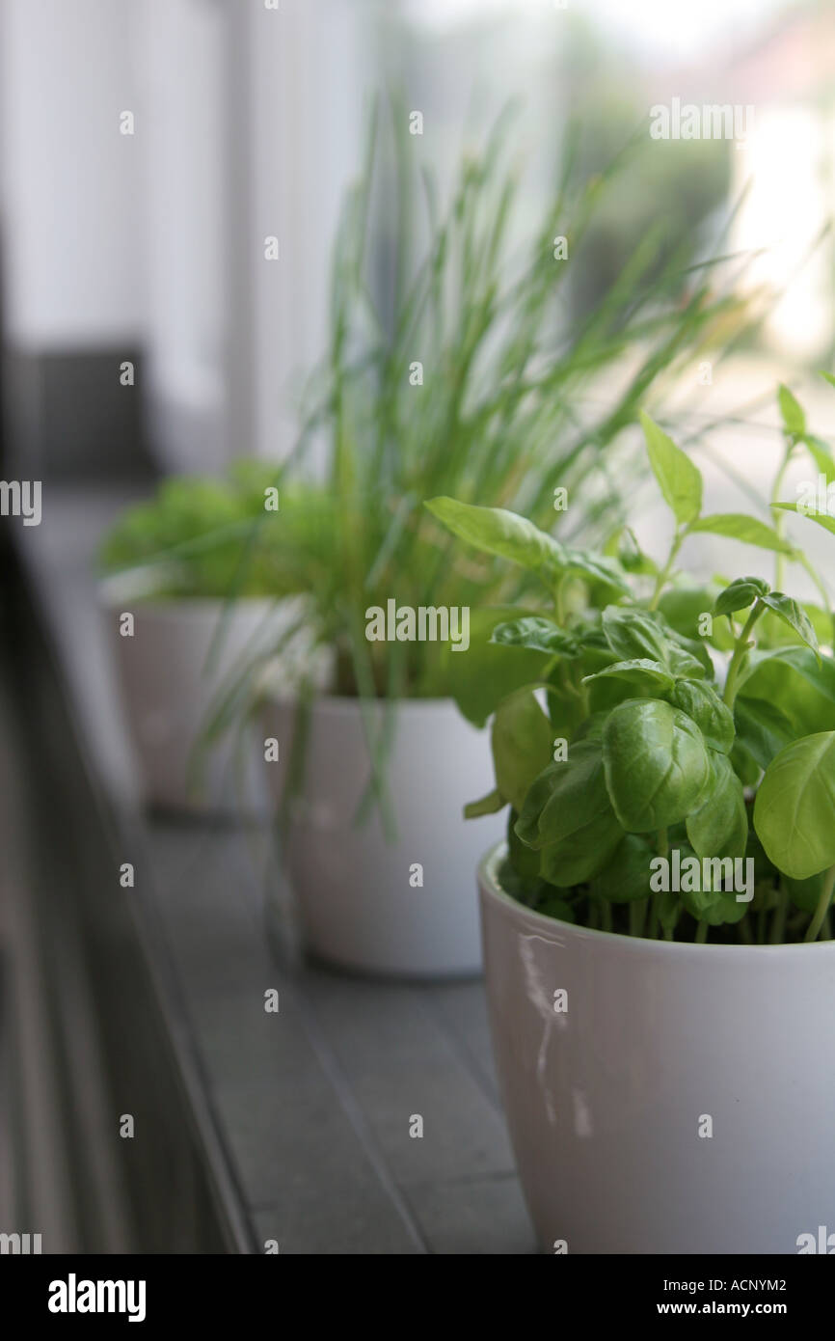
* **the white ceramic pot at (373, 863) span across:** 13 centimeters.
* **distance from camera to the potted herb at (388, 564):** 103 centimeters.
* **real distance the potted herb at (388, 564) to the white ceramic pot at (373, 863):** 14 centimeters.
